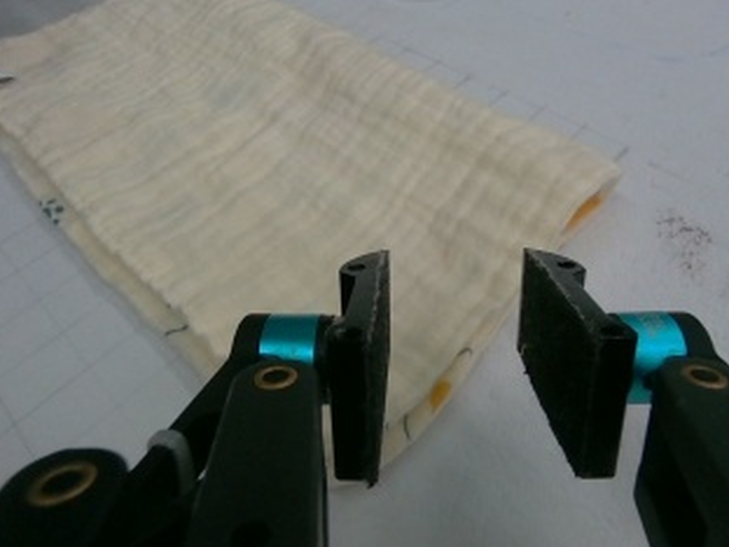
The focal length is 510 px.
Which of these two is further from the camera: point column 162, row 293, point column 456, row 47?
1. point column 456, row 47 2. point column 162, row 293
1.
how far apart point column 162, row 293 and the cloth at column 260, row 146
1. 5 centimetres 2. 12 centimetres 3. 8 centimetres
3.
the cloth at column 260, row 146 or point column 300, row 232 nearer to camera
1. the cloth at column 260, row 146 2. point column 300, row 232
2.
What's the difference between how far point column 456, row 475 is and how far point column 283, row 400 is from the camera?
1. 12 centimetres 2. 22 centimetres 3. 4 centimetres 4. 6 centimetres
4.
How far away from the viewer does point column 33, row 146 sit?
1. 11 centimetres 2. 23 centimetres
2.
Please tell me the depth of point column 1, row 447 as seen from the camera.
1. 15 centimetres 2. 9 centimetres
1.
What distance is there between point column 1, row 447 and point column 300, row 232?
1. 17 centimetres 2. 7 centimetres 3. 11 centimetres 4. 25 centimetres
3.
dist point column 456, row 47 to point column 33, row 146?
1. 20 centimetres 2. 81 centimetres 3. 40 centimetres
1.
